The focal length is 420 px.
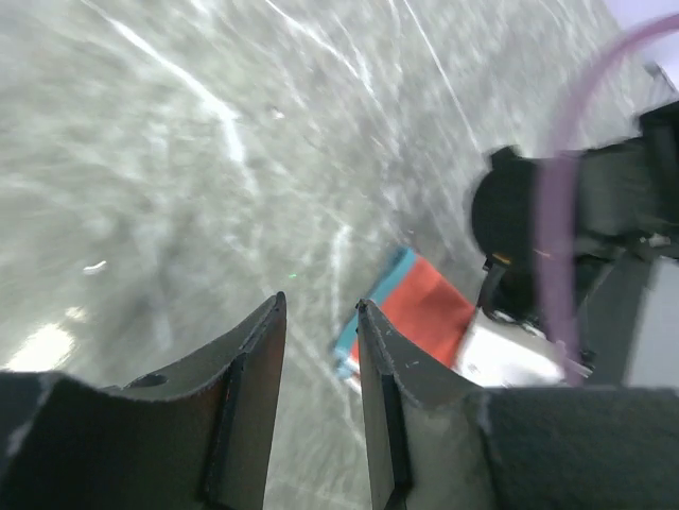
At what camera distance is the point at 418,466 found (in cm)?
5.7

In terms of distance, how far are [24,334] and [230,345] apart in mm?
211

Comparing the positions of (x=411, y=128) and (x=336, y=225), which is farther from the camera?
(x=411, y=128)

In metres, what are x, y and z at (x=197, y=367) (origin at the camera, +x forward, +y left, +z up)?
(0.084, 0.028, -0.022)

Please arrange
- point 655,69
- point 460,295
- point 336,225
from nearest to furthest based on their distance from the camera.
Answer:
point 336,225
point 460,295
point 655,69

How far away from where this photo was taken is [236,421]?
0.081 m

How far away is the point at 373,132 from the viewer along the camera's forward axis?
0.387 meters

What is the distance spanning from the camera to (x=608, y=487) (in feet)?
0.095

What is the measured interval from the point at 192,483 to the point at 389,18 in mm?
456

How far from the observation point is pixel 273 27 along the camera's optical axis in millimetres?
349

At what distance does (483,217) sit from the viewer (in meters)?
0.221

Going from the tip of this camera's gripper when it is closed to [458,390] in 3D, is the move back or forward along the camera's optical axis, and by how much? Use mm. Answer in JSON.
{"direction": "back", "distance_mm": 77}

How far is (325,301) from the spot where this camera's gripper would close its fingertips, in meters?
0.188

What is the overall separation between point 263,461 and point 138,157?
24.0 centimetres

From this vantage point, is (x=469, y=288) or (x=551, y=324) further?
(x=469, y=288)

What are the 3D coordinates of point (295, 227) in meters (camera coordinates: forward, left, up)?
(0.333, 0.034, 0.024)

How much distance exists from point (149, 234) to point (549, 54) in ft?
1.846

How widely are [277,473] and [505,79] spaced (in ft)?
1.610

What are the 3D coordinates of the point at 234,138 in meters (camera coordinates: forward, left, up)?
(0.318, 0.079, 0.091)

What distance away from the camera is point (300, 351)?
1.048 ft

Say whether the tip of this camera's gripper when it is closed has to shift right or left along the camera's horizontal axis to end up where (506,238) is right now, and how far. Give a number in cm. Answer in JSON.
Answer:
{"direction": "right", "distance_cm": 9.2}

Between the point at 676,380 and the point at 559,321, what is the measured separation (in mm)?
488

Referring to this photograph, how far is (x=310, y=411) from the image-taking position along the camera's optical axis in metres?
0.316

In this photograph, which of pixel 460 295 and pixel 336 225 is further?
pixel 460 295

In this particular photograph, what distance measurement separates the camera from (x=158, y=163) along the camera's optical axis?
0.944 feet

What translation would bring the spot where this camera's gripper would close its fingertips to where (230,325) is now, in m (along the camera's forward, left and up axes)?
(0.147, 0.071, -0.031)

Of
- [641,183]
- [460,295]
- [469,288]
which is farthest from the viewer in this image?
[469,288]
